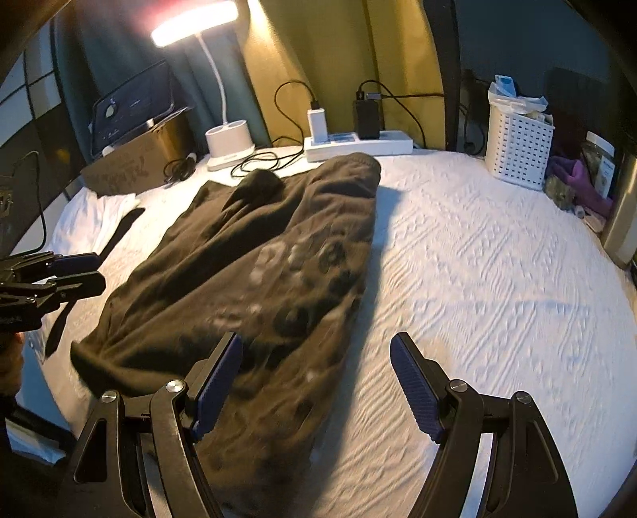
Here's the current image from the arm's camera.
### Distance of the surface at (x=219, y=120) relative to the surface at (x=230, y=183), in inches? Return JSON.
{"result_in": 8.1}

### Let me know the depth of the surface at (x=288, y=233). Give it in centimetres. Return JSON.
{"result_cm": 21.1}

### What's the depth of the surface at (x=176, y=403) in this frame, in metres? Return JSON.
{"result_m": 0.062}

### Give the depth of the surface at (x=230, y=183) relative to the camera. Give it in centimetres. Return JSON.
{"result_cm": 37.4}

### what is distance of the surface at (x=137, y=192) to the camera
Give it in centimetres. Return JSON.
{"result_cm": 43.0}

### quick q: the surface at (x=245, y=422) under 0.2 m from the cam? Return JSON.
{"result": true}

